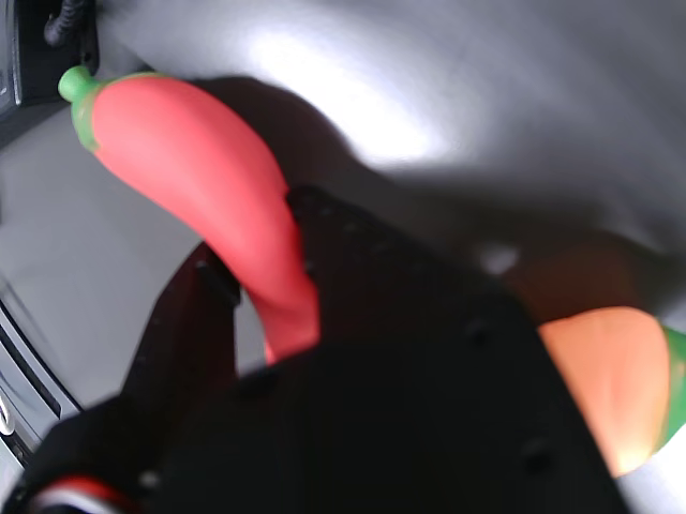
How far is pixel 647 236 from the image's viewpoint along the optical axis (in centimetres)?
7.0

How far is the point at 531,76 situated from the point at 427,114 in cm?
2.0

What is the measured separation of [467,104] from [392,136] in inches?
0.60

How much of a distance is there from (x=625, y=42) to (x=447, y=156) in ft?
0.13

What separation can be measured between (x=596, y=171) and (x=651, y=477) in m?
0.12

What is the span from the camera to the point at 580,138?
2.59 inches

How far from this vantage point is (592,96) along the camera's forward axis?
6.1cm

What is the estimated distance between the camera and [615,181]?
0.220 feet

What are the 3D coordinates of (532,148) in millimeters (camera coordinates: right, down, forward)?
(34, -19, 71)

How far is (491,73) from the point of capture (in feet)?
0.22

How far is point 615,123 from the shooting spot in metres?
0.06

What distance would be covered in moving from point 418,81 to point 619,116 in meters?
0.04

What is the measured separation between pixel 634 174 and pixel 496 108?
0.03 metres

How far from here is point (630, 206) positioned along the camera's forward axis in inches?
2.68

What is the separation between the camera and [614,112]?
0.06 m

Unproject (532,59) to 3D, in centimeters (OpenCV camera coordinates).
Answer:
(3.2, -3.2, 6.2)

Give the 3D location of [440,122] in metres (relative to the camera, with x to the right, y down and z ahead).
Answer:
(0.018, -0.024, 0.075)

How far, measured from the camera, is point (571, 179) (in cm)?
7.1
